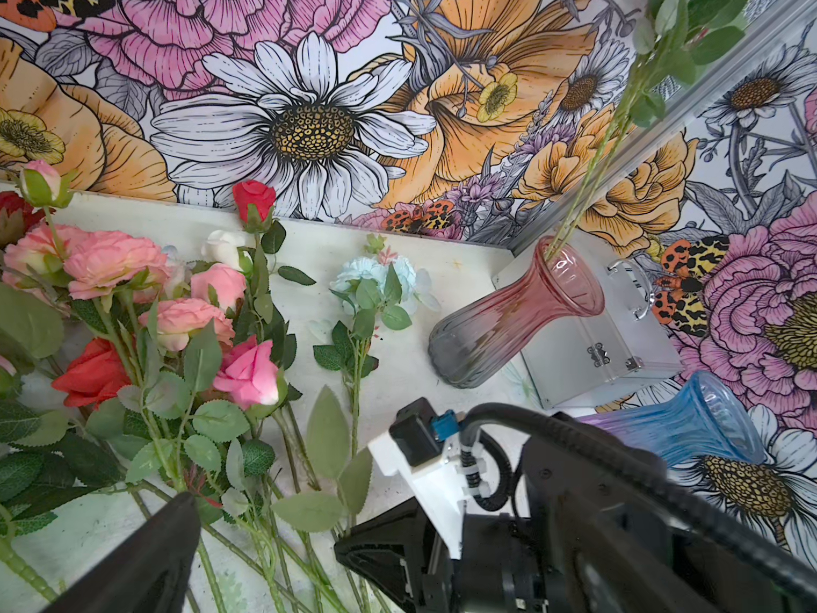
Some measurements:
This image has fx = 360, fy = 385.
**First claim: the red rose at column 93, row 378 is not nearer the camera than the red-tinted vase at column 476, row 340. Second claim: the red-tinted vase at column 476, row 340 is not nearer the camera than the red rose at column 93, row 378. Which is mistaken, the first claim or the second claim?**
the first claim

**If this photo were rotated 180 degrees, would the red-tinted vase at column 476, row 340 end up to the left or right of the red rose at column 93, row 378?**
left

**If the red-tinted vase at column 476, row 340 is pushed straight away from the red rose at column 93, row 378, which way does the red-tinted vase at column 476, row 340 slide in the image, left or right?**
right

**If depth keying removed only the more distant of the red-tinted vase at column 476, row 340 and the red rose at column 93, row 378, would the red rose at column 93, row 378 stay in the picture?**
yes

